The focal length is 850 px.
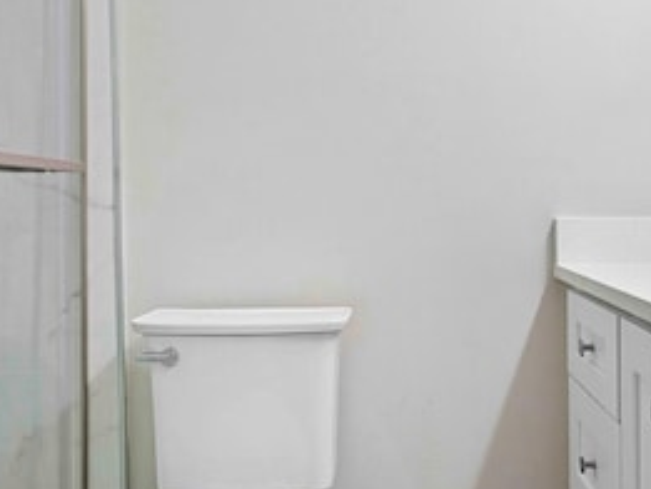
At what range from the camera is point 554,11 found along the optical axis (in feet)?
5.90

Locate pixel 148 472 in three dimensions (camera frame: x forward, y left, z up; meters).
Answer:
(1.93, 0.38, -0.50)

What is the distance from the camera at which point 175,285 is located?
1.88 meters

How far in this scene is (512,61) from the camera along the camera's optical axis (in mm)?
1811

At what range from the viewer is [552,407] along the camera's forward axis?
72.5 inches

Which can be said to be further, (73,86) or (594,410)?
(73,86)

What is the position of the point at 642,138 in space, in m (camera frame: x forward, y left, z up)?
(1.81, -0.70, 0.23)

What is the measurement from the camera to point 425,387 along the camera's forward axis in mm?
1861

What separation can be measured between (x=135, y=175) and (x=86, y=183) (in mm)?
103

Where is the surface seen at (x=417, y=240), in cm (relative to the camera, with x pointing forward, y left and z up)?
(184, -20, 1)

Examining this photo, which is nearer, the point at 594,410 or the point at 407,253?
the point at 594,410

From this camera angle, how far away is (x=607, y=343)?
4.67ft

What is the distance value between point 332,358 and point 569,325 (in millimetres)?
494

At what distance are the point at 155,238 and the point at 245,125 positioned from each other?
1.02 feet

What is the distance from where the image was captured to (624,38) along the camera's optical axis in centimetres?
180

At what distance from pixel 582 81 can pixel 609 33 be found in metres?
0.12

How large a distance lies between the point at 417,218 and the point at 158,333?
588mm

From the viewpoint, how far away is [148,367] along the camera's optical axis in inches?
75.1

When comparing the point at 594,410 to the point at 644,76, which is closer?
the point at 594,410

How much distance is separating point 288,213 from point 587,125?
68 centimetres

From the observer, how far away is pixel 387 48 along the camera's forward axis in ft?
5.99
